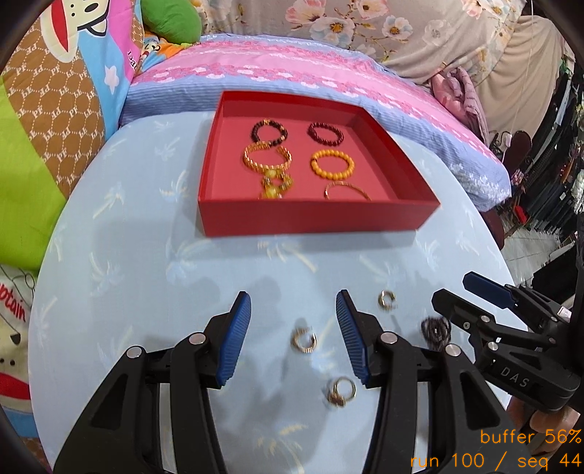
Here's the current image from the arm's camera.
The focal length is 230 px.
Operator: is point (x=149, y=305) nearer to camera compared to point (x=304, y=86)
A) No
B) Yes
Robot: B) Yes
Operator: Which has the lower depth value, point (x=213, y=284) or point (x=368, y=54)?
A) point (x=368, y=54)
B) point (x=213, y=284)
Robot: B) point (x=213, y=284)
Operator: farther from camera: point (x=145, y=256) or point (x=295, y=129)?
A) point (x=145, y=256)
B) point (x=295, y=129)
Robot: B) point (x=295, y=129)
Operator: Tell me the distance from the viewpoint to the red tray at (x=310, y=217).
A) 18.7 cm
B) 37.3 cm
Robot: A) 18.7 cm
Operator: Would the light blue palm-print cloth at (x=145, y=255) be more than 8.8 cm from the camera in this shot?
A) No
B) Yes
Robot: B) Yes
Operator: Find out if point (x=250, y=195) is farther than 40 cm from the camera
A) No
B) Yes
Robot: A) No
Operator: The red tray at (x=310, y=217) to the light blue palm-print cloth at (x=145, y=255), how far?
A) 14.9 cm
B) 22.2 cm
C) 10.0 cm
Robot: A) 14.9 cm
